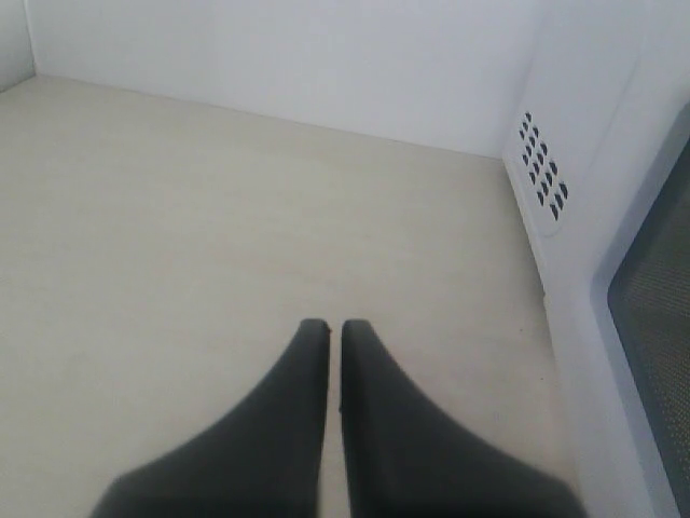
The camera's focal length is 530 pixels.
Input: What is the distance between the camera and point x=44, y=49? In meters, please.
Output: 0.647 meters
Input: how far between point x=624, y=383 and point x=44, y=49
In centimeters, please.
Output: 69.5 centimeters
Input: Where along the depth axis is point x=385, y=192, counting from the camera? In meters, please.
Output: 0.554 meters
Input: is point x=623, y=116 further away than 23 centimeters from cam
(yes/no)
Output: Yes
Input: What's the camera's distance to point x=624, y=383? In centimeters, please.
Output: 30.0 centimeters
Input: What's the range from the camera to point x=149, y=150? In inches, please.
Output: 22.0 inches
